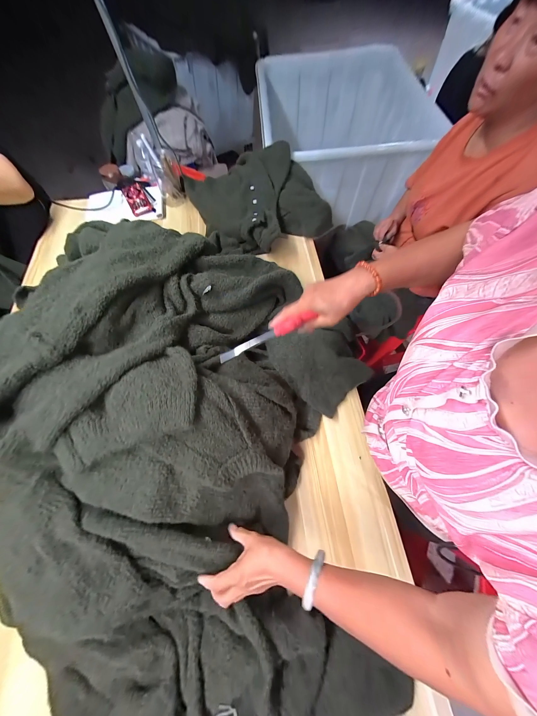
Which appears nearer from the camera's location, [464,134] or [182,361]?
[182,361]

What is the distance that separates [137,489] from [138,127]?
1.379 meters

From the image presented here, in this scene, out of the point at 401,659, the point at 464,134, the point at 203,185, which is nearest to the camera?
the point at 401,659

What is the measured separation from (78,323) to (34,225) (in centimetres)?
80.4

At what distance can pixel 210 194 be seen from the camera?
32.01 inches

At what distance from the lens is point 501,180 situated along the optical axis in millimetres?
530

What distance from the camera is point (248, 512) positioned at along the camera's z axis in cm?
44.4

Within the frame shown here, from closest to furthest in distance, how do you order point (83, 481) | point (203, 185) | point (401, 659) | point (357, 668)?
point (401, 659)
point (83, 481)
point (357, 668)
point (203, 185)

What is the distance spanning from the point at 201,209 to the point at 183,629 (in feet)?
3.509

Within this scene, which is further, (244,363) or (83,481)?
(244,363)

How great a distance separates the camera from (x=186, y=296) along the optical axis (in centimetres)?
48.2

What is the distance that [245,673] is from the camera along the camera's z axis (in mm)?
335

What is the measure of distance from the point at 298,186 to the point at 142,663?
47.35 inches

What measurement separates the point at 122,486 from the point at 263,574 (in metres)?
0.254

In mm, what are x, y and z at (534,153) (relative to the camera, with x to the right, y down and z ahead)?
(574, -441, 487)

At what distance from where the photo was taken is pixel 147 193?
34.87 inches

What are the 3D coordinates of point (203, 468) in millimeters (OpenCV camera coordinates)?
(-107, 179, 368)

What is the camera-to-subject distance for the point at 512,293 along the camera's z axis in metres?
0.194

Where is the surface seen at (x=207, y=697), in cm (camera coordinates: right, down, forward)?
(-8.8, 49.0, 32.6)

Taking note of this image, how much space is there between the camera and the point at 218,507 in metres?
0.404

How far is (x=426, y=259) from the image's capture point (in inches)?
13.63

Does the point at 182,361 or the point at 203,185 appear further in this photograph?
the point at 203,185

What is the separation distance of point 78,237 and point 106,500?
54.3cm
